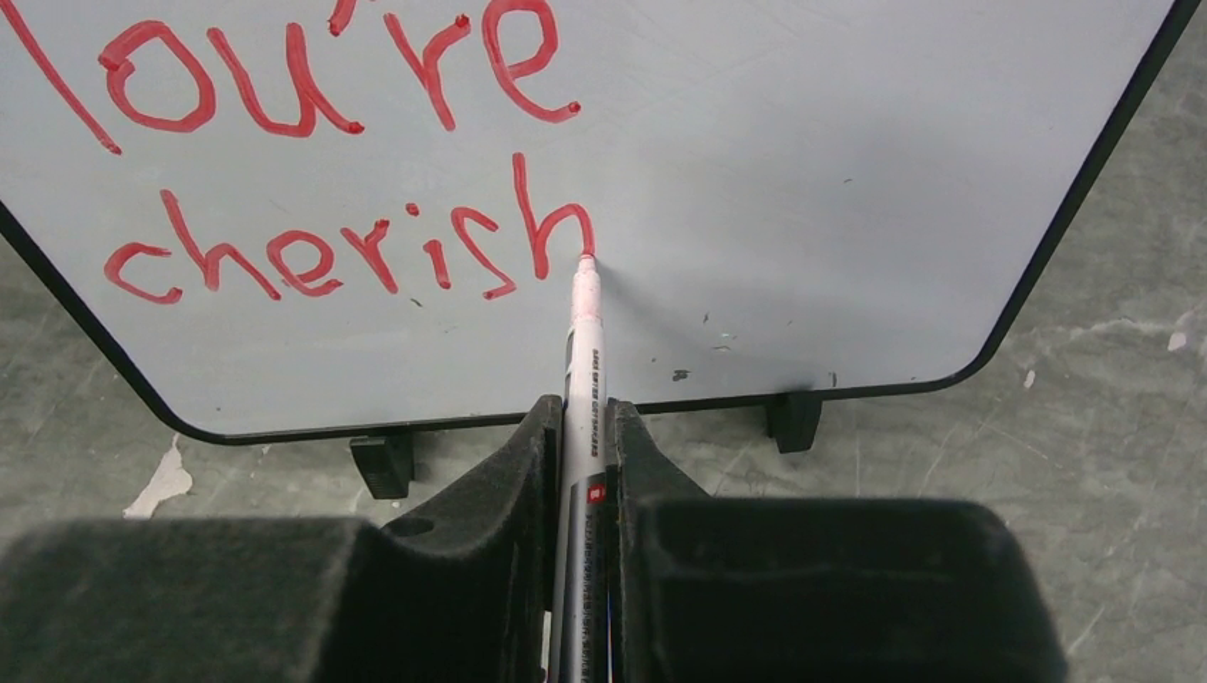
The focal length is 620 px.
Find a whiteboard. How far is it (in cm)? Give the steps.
Position in the image: (810, 155)
Opposite edges: (14, 219), (1052, 219)
Span in the image = 1052 − 14 = 1038 px
Actual span ≈ 29.1 cm
Distance from the camera = focal length × actual span ÷ span in the image = 620 × 29.1 ÷ 1038 = 17.4 cm
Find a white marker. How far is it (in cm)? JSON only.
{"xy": [580, 589], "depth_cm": 10.4}
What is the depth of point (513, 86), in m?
0.147
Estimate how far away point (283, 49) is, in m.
0.137
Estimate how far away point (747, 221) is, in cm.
17.8
